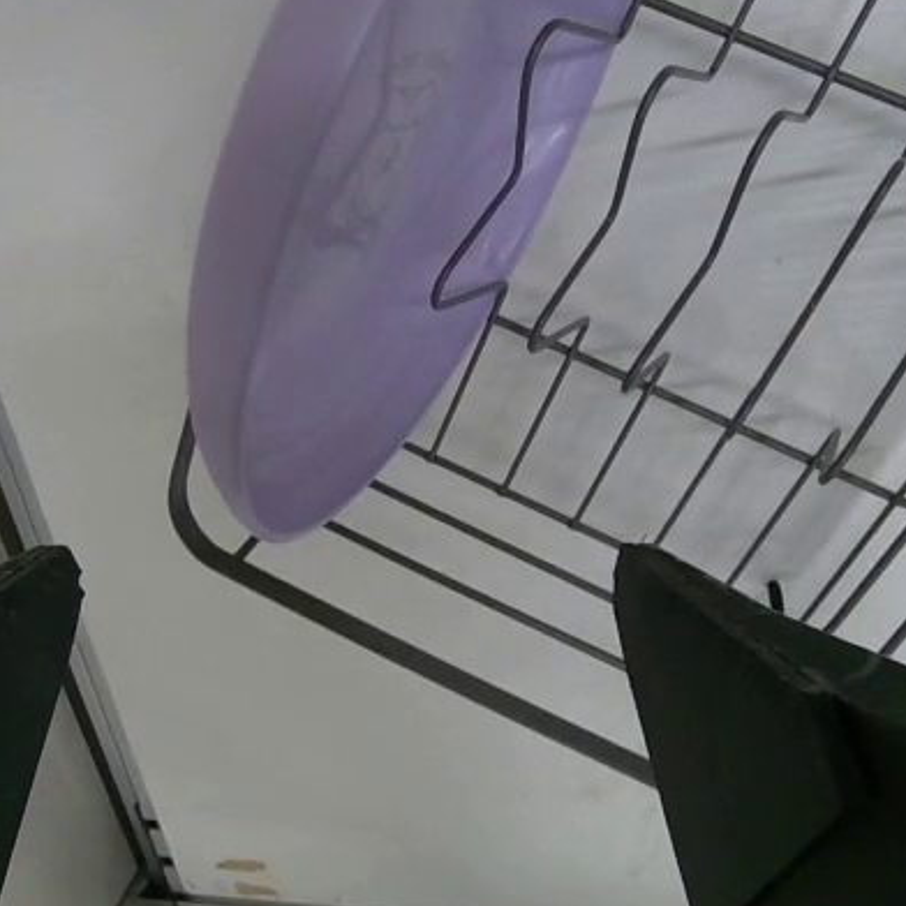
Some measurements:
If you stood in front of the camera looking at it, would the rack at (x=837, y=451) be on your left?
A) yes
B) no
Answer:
A) yes
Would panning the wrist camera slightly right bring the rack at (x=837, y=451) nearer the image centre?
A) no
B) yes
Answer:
B) yes
